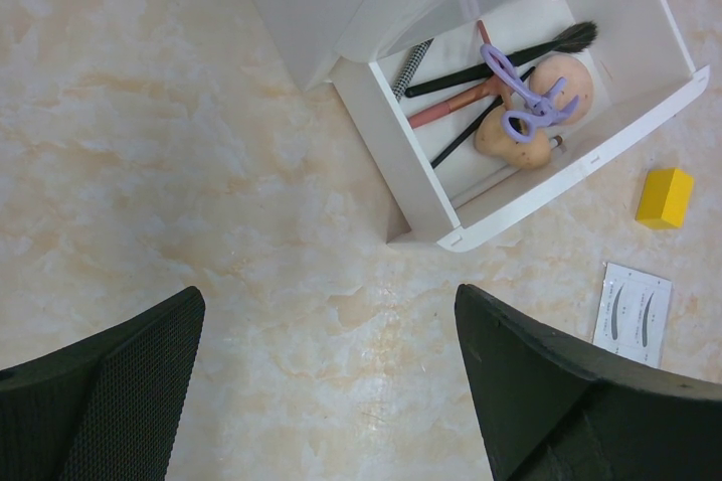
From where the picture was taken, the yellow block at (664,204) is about 38cm away.
